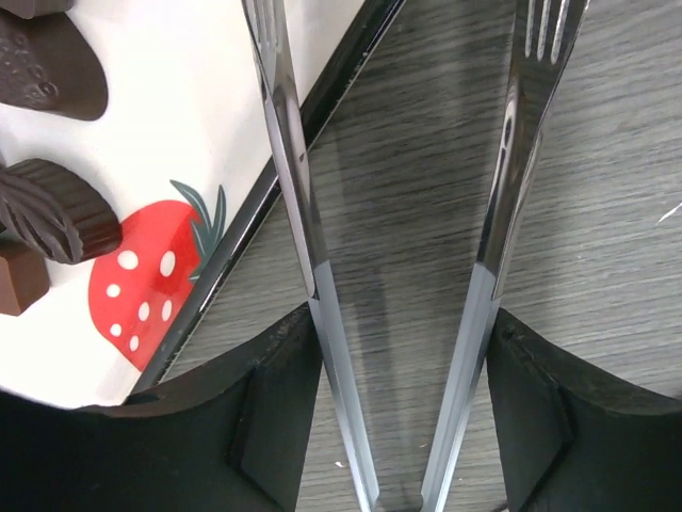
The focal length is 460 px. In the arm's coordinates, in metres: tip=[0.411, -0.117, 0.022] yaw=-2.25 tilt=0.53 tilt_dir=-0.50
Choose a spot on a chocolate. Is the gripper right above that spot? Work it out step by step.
Chocolate: at (50, 208)
Spot straight below the gripper: (404, 307)
Gap right in the image ≈ -0.101 m
Gap up in the image ≈ 0.036 m
Image right, in the arm's axes = (cos(yaw), sin(yaw)) = (cos(-2.25), sin(-2.25)) = (-0.628, -0.778)
Image up, in the arm's axes = (-sin(yaw), cos(yaw)) = (0.778, -0.628)
Move = gap right × image right + gap up × image up = -0.101 × (-0.628, -0.778) + 0.036 × (0.778, -0.628) = (0.091, 0.056) m
New position = tip + move = (0.411, -0.117) + (0.091, 0.056) = (0.502, -0.061) m
Length of the move = √(0.091² + 0.056²) = 0.107 m
Lined up (within 0.02 m)? 0.107 ≥ 0.02, so no
